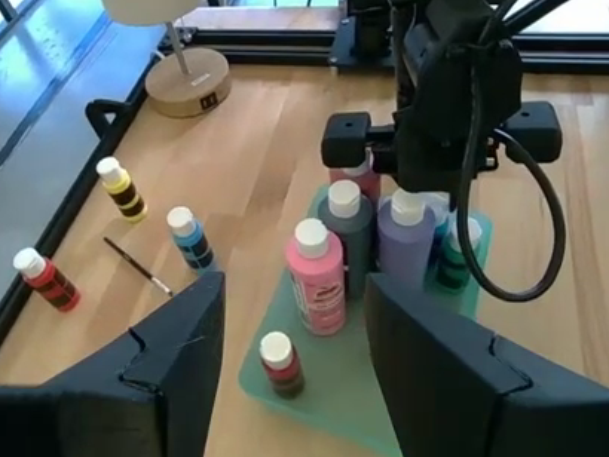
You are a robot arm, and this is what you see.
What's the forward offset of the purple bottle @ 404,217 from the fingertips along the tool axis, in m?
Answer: 0.276 m
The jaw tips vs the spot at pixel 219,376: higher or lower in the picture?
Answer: higher
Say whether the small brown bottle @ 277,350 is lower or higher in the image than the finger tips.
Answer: lower
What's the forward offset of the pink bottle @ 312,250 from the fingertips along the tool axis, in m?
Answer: 0.265 m
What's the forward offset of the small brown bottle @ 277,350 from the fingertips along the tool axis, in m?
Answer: 0.246 m
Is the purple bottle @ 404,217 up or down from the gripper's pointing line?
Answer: down
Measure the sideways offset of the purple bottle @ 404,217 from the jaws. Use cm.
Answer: right: 11.7 cm
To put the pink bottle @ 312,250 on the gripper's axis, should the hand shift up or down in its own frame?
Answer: down
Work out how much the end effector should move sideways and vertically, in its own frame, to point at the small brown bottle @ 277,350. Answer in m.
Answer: right: 0.012 m, down: 0.196 m
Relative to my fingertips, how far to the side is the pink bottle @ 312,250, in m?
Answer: right: 0.041 m
